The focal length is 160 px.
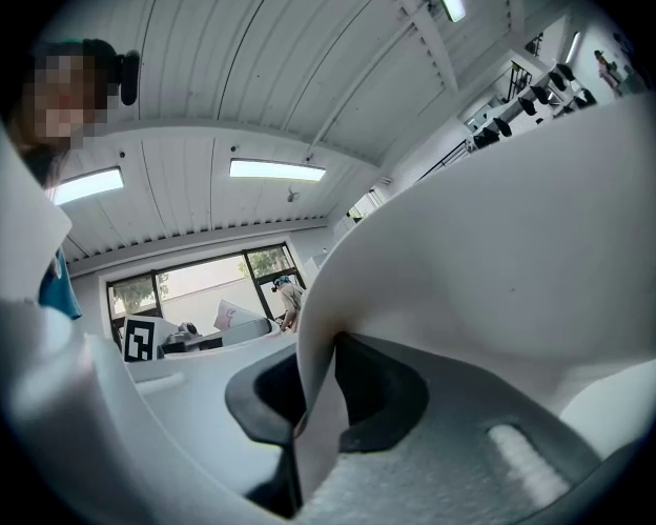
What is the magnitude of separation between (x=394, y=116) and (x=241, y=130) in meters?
2.01

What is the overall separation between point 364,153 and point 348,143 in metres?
0.43

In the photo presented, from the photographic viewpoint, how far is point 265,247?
9.983 ft

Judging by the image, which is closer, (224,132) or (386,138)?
(224,132)

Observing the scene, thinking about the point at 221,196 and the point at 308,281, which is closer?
the point at 221,196

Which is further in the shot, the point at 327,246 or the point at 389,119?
the point at 327,246

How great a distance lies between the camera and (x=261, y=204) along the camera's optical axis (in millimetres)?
2313

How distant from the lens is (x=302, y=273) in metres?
3.12

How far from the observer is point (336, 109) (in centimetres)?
125.8

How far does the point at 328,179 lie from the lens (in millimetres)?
2427

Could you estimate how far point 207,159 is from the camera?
4.023 ft

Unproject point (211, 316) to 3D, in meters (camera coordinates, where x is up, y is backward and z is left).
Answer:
(-0.896, -2.228, 1.894)

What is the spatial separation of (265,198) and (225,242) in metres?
1.02

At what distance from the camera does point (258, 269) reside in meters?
2.81

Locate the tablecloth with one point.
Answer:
(499, 244)

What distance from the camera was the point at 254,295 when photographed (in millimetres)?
2666

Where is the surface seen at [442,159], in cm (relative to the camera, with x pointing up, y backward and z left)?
(397.9, -458.2, -444.5)

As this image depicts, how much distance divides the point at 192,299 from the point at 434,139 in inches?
343.23
